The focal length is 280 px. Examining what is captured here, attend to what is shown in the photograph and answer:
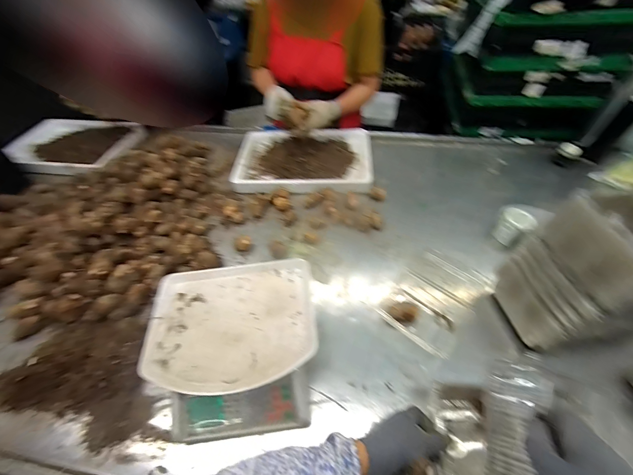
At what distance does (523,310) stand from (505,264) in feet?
0.318

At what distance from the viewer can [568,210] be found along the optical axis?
462 mm

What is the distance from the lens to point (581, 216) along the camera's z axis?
0.444 meters

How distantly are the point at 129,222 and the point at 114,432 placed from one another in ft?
1.670

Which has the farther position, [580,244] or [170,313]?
[170,313]

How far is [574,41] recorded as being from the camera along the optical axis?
86.3 centimetres

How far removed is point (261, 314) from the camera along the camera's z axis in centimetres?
52.9

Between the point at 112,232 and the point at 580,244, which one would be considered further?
the point at 112,232

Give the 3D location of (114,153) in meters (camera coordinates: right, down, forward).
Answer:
(-0.813, -0.337, 1.128)

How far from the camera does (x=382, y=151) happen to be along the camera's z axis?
110.7cm

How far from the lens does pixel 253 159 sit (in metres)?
1.013

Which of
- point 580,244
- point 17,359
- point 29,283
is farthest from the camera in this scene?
point 29,283

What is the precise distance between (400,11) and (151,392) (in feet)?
8.495

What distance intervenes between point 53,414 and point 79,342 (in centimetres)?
13.6

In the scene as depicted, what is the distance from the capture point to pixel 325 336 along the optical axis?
0.620 meters

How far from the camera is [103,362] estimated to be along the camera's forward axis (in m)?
0.581

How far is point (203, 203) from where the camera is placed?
939 millimetres

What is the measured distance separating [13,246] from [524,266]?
1308 millimetres

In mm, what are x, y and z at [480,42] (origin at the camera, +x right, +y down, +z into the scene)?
(561, -666, 957)

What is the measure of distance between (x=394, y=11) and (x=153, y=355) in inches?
103.08

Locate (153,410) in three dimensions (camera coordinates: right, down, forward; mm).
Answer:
(-321, 340, 551)

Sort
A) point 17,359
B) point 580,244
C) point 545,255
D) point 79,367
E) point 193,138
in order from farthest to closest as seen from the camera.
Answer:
1. point 193,138
2. point 17,359
3. point 79,367
4. point 545,255
5. point 580,244

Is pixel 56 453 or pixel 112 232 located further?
pixel 112 232
